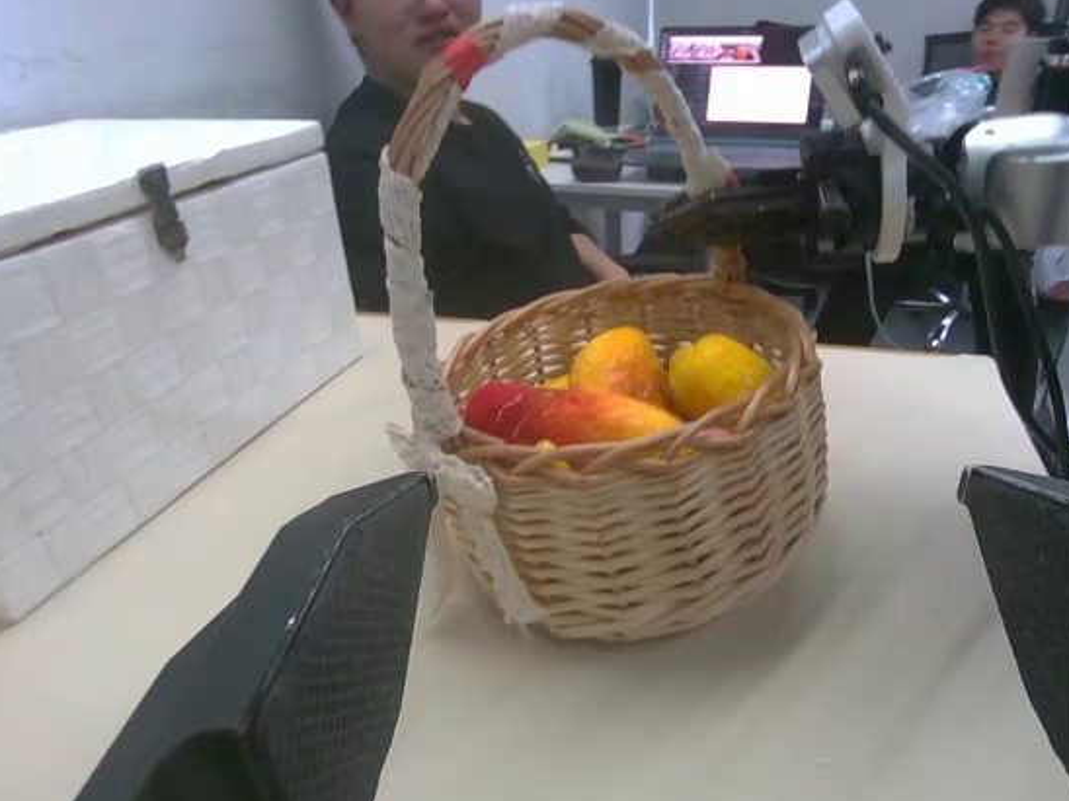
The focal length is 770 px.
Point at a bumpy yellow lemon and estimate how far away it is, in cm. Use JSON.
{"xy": [714, 373], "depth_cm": 37.0}
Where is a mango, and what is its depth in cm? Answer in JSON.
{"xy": [619, 363], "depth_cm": 38.3}
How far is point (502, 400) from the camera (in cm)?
35.4
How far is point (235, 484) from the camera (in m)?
0.522
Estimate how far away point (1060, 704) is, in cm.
8.0
